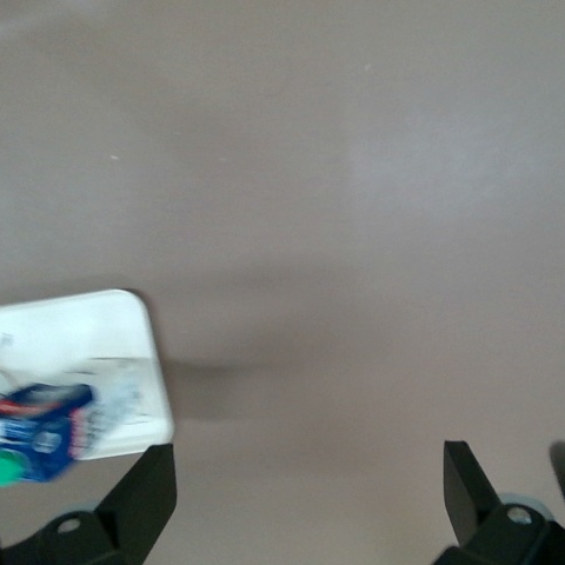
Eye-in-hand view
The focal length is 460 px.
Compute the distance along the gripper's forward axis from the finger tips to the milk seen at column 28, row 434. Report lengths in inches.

9

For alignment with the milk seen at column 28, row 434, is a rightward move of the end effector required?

no

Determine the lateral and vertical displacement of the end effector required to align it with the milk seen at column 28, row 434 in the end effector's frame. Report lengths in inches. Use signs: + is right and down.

[-10, 4]

